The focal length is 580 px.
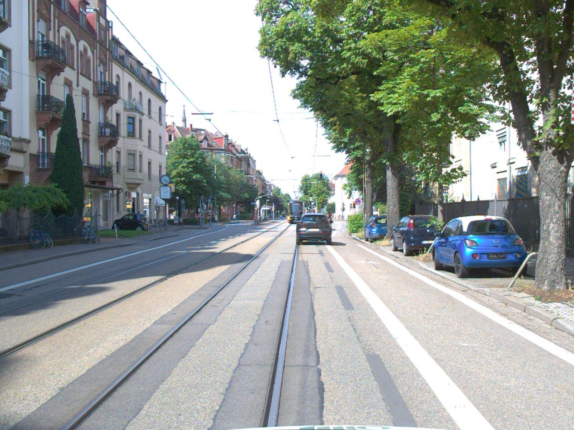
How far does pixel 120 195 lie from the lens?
5625 centimetres

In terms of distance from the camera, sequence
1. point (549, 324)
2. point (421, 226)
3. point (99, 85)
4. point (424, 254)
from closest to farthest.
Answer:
1. point (549, 324)
2. point (424, 254)
3. point (421, 226)
4. point (99, 85)

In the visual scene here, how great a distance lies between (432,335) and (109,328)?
4.25 m

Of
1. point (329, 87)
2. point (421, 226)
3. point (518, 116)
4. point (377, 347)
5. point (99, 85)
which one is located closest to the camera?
point (377, 347)

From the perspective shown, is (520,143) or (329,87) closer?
(520,143)

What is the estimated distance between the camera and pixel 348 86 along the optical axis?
29936 mm

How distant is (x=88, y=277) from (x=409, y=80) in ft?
38.3

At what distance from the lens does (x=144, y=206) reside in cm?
6393

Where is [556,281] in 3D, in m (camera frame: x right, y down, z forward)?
(4.86, 1.14, 10.22)

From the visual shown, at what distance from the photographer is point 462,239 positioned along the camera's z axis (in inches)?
563

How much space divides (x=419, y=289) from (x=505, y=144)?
108 ft

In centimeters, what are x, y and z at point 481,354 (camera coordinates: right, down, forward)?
(217, 149, 637)

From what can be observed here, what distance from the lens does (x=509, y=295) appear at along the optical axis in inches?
408

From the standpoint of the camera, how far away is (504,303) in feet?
33.2

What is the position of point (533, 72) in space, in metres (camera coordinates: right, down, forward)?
(4.60, -2.55, 10.61)

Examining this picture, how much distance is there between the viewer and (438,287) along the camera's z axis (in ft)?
40.4

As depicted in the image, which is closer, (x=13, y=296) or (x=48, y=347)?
(x=48, y=347)

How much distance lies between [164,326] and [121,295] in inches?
142

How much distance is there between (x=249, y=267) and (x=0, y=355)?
10.5 m

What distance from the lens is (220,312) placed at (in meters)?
9.07

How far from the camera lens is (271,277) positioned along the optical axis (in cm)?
1397

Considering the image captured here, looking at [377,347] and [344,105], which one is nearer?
[377,347]

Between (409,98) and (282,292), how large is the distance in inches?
328
